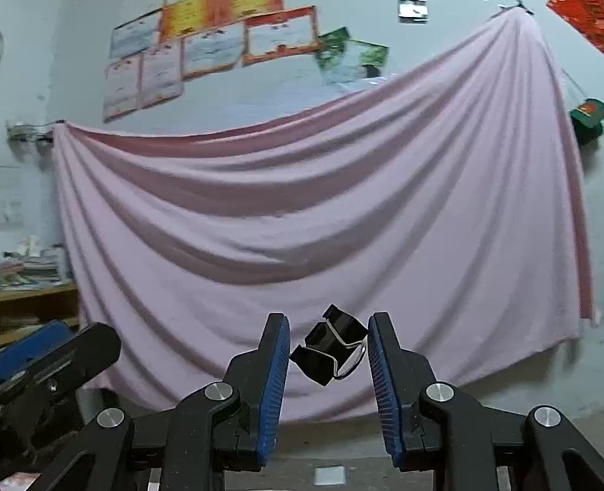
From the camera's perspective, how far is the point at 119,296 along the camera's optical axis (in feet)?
3.72

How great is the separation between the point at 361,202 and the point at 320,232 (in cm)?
14.8

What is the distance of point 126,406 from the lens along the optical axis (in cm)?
126.3

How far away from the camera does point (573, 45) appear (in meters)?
0.90

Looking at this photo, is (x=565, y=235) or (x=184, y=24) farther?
(x=184, y=24)

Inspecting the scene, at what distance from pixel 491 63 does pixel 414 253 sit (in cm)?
68.3

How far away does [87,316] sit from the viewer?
1.14 meters

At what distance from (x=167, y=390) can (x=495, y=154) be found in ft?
4.22

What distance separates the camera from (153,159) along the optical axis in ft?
3.76

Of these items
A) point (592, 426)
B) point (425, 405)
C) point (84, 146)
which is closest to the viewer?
point (425, 405)

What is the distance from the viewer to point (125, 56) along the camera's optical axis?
1.26 m

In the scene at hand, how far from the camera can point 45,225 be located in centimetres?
132.4

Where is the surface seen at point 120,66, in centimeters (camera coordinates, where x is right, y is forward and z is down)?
(-78.8, 126.2, -75.1)

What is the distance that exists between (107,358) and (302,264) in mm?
950

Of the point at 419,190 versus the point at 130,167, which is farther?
the point at 130,167

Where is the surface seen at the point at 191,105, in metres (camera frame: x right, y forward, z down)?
(-0.407, 1.192, -0.500)

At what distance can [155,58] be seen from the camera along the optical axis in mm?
1226

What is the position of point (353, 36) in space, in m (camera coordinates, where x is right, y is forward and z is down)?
(0.169, 1.076, -0.714)

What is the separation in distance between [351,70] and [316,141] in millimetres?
289

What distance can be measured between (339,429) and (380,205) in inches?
29.70

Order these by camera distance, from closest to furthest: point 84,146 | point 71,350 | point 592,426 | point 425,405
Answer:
point 425,405 → point 71,350 → point 592,426 → point 84,146

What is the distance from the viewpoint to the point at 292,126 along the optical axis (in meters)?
1.06

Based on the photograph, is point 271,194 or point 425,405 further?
point 271,194
